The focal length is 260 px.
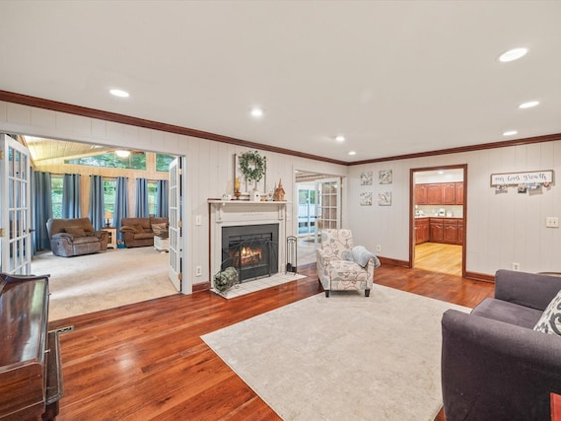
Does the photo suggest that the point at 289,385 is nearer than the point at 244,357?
Yes

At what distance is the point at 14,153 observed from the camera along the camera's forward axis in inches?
120

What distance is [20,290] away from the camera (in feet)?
5.94

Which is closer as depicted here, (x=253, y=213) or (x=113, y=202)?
(x=253, y=213)

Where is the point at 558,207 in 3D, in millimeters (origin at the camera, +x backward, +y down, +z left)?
(-3576, -45, -4053)

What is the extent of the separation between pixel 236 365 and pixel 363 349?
1.11 m

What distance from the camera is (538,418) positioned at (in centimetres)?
109

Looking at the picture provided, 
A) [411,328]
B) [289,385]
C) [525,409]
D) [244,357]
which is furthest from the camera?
[411,328]

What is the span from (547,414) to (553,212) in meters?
3.93

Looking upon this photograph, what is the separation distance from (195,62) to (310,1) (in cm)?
100

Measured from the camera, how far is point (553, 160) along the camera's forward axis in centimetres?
361

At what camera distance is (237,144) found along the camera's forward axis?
4219mm

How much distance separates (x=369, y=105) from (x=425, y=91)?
0.53 meters

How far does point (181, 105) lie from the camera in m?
2.78

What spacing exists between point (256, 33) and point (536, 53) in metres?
1.86

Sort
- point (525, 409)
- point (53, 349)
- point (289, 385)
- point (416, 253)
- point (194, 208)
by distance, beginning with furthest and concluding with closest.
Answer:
point (416, 253)
point (194, 208)
point (289, 385)
point (53, 349)
point (525, 409)

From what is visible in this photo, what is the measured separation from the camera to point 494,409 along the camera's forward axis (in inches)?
47.9

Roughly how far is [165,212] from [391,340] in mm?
8600

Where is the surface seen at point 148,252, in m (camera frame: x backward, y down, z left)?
(-7.11, 1.12, 3.48)

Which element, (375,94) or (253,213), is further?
(253,213)

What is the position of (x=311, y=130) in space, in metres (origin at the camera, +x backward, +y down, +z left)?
(-3.60, -1.11, -0.44)

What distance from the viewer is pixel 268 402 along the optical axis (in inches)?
67.7

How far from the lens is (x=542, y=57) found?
5.59 ft
